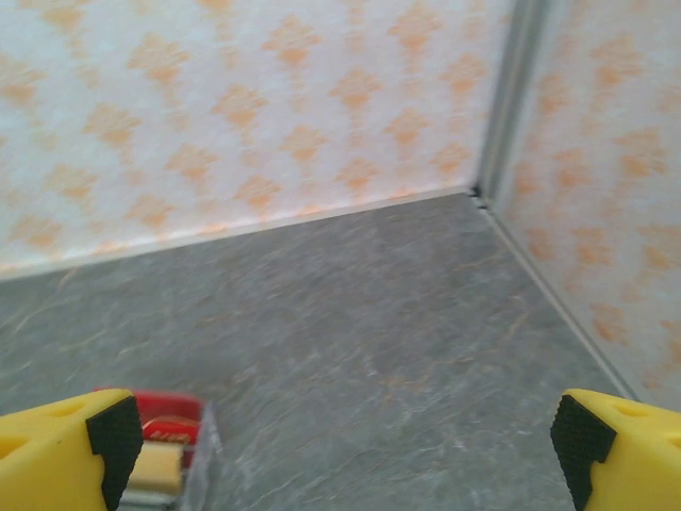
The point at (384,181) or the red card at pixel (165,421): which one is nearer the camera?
the red card at pixel (165,421)
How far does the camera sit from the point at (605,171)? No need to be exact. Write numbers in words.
forty-four centimetres
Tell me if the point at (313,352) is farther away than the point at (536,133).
no
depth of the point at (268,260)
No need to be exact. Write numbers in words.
fifty-three centimetres
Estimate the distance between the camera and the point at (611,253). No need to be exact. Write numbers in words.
forty-five centimetres
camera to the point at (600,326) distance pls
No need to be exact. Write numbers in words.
forty-eight centimetres
